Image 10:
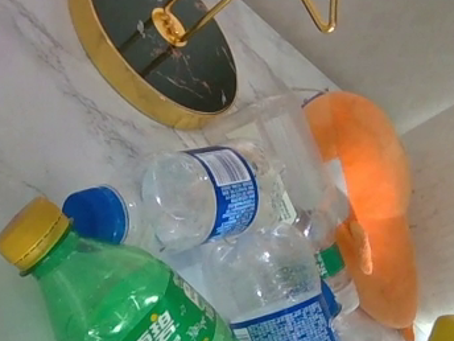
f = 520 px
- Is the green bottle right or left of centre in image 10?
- left
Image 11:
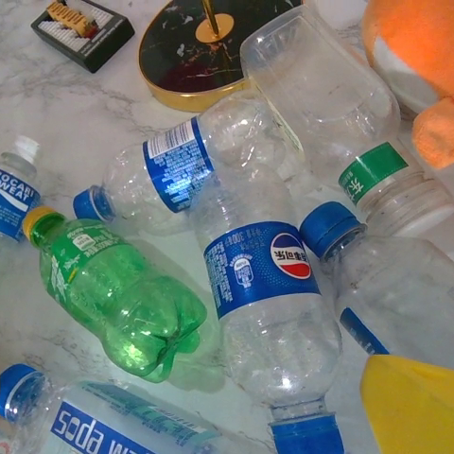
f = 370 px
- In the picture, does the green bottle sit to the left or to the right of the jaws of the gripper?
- left
